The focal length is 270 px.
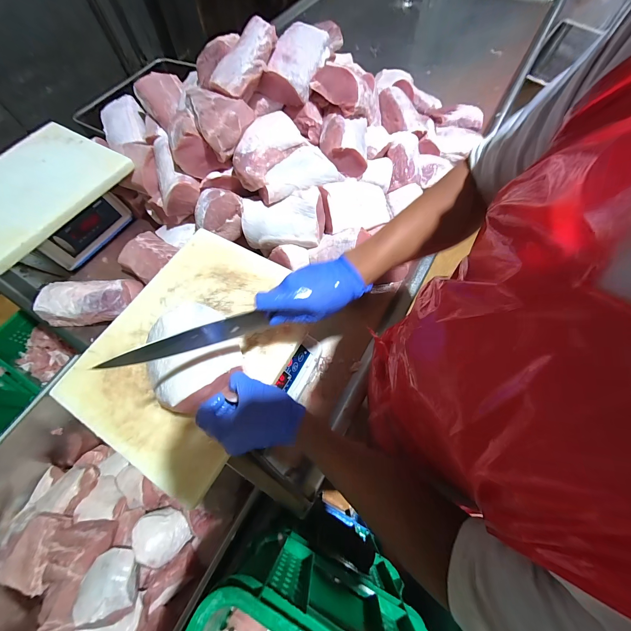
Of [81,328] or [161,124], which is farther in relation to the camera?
[161,124]

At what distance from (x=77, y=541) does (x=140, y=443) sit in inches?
25.09

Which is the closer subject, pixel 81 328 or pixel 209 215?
pixel 209 215

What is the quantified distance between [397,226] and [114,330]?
496 millimetres

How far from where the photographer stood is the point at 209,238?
545mm

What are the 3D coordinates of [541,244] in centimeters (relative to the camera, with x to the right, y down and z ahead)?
(14.5, -4.5, 17.6)

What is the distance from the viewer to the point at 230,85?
59.8 cm

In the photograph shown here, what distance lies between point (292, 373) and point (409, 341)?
0.963 ft

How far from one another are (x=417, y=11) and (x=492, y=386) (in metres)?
2.80

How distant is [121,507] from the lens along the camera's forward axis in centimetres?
83.1

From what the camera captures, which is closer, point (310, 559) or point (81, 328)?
point (310, 559)

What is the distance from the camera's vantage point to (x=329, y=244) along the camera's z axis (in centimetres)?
61.9

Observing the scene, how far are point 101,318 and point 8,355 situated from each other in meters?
0.96

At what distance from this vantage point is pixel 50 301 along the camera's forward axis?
644 mm

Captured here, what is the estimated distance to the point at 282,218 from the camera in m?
0.61

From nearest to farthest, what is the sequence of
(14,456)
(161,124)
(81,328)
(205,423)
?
(205,423) → (81,328) → (161,124) → (14,456)

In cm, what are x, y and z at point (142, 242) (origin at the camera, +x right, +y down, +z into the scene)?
(-45.0, -19.1, 71.3)

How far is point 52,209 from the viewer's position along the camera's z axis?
0.62 m

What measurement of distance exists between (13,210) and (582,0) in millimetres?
2762

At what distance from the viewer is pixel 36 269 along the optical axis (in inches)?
30.44

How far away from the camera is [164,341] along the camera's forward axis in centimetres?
27.5

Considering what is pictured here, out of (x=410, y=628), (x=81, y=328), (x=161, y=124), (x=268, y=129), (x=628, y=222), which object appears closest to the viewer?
(x=628, y=222)

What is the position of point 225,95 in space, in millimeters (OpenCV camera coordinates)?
(-199, -487, 605)
